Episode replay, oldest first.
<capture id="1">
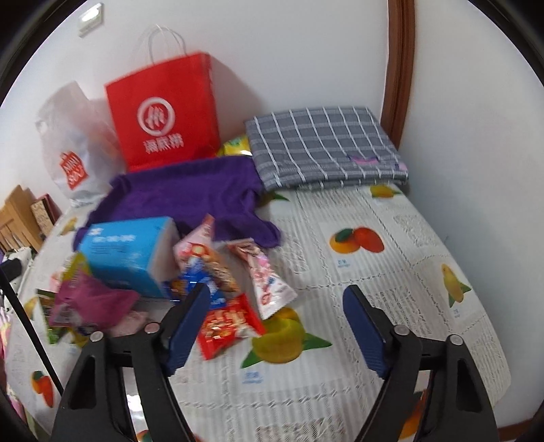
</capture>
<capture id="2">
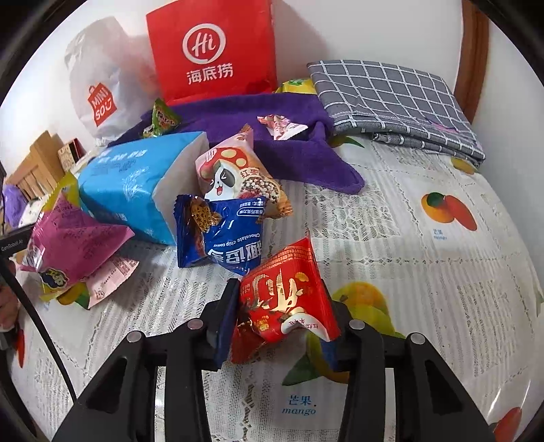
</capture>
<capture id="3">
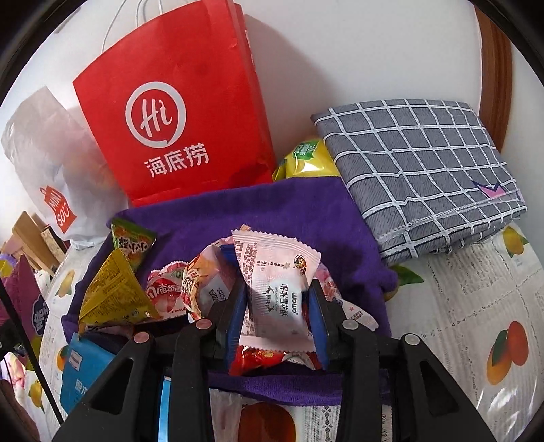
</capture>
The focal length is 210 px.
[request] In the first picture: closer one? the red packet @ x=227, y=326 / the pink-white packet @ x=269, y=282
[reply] The red packet
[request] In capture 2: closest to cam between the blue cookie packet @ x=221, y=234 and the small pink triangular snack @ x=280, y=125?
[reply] The blue cookie packet
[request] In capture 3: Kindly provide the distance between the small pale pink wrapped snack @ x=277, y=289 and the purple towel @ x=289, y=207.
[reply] 5.8 inches
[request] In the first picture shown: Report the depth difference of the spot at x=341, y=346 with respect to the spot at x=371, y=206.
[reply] -6.4 inches
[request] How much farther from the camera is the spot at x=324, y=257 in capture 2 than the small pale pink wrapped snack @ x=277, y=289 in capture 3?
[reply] 1.4 inches
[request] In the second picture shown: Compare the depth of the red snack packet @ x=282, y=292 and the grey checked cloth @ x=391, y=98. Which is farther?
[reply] The grey checked cloth
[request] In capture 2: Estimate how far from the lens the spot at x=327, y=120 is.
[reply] 8.2 inches
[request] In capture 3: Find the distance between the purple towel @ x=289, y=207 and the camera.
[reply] 9.4 inches
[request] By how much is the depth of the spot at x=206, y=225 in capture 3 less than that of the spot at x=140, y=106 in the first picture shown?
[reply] 2.0 inches
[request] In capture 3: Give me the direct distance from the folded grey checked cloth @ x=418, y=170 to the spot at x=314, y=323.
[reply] 8.9 inches
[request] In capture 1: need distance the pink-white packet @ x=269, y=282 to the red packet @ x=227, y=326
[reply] 2.4 inches
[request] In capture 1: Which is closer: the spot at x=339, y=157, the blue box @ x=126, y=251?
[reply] The blue box @ x=126, y=251
